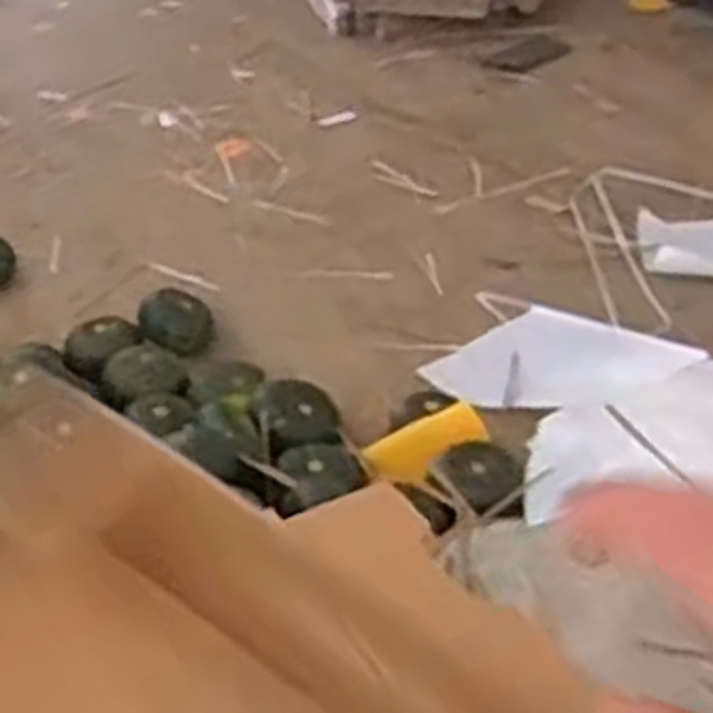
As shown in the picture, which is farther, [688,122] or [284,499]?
[688,122]

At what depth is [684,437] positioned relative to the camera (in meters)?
1.278

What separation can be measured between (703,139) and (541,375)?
0.628 metres

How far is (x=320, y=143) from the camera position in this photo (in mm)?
1987

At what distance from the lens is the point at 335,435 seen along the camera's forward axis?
4.358 feet

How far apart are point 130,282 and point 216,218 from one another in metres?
0.197

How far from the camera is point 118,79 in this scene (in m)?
2.240

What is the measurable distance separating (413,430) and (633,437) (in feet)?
0.679

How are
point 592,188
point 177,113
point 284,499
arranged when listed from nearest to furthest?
point 284,499 < point 592,188 < point 177,113

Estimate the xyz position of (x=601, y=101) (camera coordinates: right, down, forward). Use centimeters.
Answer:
(36.6, -38.5, 198.3)

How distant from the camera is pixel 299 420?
1.332 metres

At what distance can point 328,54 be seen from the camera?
2259mm

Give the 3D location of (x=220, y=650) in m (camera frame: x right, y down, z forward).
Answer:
(-0.049, 0.104, 0.467)

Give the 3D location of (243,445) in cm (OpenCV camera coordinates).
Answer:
(-11.2, 8.8, 128.6)

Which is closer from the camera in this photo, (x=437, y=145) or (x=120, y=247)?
(x=120, y=247)

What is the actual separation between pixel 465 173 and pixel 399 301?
0.405 metres

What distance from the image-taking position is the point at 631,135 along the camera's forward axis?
1.941m

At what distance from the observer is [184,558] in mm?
468

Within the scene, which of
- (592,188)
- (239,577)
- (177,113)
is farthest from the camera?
(177,113)

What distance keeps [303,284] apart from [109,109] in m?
0.632

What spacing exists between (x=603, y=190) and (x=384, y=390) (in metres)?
0.540

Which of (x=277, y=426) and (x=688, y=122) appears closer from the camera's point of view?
(x=277, y=426)

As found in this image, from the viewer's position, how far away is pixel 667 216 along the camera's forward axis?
1711mm
